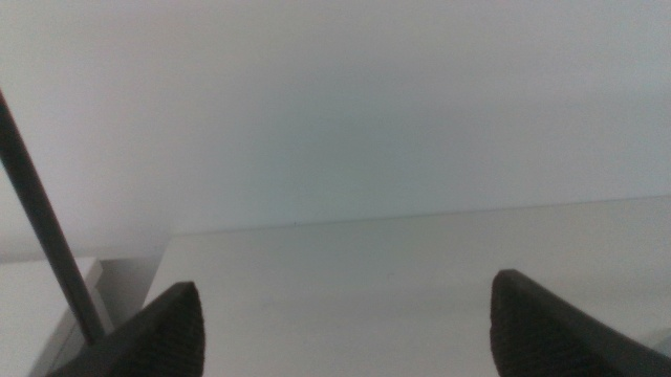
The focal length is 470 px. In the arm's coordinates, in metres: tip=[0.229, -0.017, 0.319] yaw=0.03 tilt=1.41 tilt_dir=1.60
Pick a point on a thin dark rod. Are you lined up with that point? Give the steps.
Thin dark rod: pixel (47, 236)
Where the gripper would land if it went straight down: below the picture
Error right in the picture ≈ -0.244 m
Error up in the picture ≈ 0.237 m
Picture right, in the arm's axes = (cos(yaw), sin(yaw)) = (cos(0.03), sin(0.03)) = (1.000, 0.030)
Picture up, in the arm's axes = (-sin(yaw), cos(yaw)) = (-0.030, 1.000)
Move = error right * picture right + error up * picture up = -0.244 * (1.000, 0.030) + 0.237 * (-0.030, 1.000) = (-0.251, 0.230) m
Goal = tip + move = (0.229, -0.017) + (-0.251, 0.230) = (-0.022, 0.213) m
Length of the move = sqrt((-0.251)^2 + 0.230^2) = 0.340 m
Lined up (within 0.02 m)? 0.340 >= 0.02, so no
